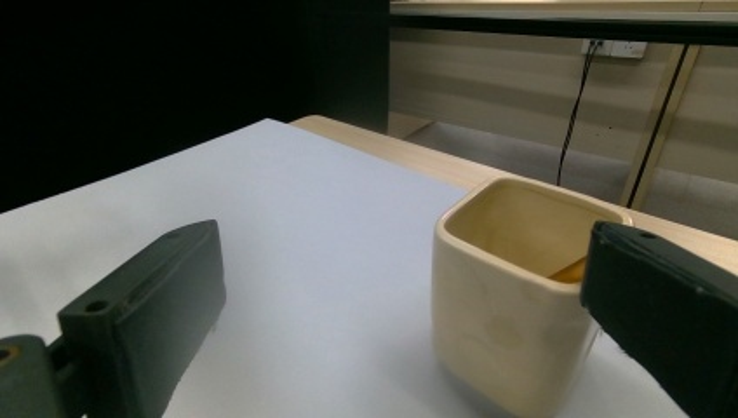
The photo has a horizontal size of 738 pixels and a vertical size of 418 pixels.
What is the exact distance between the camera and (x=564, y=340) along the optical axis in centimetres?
17.0

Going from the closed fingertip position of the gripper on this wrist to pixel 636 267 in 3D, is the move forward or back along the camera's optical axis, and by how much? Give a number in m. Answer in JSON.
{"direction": "back", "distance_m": 0.038}

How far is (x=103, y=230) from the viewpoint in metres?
0.42

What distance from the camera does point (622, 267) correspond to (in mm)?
78

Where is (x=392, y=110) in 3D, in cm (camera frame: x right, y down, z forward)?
(12.5, -49.3, 189.2)

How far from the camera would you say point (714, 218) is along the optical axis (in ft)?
4.05

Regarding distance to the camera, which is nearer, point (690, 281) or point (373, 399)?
point (690, 281)

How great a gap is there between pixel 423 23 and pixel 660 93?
0.75m

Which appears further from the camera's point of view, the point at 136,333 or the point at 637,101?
the point at 637,101

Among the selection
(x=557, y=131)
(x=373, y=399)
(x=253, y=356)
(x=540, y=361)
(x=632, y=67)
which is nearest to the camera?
(x=540, y=361)

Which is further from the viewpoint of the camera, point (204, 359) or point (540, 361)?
point (204, 359)

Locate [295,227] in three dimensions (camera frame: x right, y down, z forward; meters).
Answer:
(-0.077, 0.019, 0.399)

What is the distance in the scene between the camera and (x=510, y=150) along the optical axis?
164.8 centimetres

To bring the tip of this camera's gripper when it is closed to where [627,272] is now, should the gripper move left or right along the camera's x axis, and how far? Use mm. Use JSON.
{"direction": "right", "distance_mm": 45}

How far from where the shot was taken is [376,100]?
56.21 inches

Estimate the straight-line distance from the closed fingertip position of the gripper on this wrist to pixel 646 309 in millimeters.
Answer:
61

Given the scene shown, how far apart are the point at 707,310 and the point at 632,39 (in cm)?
100.2

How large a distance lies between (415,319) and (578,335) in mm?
133

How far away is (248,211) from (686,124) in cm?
132.5

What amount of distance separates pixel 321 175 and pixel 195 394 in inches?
11.77

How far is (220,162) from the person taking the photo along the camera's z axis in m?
0.55

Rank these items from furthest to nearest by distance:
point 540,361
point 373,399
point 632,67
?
point 632,67 → point 373,399 → point 540,361

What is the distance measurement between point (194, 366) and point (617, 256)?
10.88 inches

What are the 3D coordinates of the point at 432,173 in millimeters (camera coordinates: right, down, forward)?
(88, -48, 510)

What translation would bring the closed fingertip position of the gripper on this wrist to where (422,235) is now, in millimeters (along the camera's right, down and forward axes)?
(44, 18, 256)

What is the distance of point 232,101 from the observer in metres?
1.09

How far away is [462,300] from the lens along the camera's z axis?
0.642ft
